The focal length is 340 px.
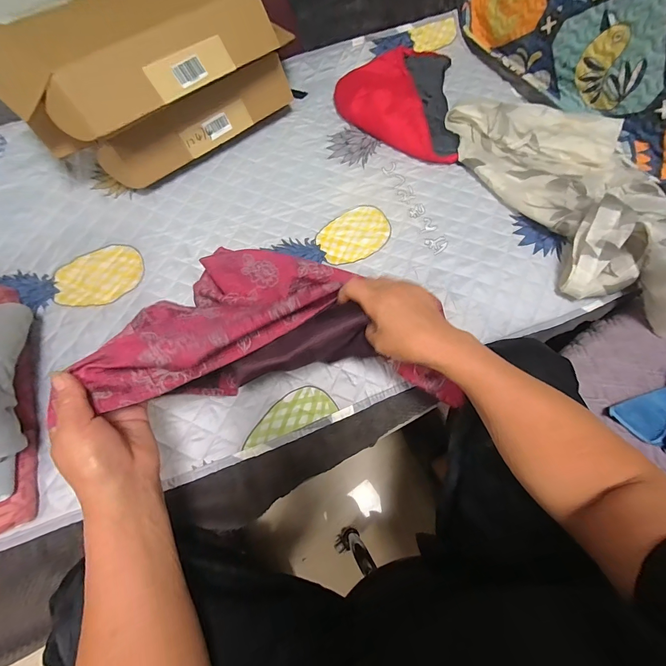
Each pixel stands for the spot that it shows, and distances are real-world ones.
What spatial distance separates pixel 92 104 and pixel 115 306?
29.8 cm

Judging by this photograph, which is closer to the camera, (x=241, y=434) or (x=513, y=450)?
(x=513, y=450)

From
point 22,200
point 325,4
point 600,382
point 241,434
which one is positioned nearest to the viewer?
point 241,434

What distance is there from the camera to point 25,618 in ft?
1.292

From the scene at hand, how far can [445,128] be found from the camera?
689 millimetres

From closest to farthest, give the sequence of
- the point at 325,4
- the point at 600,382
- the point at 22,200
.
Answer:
the point at 600,382 < the point at 22,200 < the point at 325,4

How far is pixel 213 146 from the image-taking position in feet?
2.184

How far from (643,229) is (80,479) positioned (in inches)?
29.67

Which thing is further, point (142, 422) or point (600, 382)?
point (600, 382)

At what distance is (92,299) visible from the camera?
550 mm

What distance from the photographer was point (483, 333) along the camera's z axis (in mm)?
524

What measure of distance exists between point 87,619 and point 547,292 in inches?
27.08

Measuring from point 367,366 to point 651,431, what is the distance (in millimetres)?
408

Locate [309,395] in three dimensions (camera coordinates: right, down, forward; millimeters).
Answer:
(-33, 87, 473)

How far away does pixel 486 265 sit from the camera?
56.0 centimetres

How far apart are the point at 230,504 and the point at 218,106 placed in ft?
2.265

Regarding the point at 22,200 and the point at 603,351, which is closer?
the point at 603,351

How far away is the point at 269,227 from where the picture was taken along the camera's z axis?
61.4cm

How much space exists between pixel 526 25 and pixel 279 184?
2.477 ft

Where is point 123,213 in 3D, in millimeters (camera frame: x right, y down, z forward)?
(-388, -222, 630)

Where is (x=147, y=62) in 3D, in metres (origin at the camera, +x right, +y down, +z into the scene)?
(-0.283, -0.415, 0.519)

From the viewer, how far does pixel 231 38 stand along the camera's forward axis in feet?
1.882

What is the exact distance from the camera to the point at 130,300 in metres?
0.558
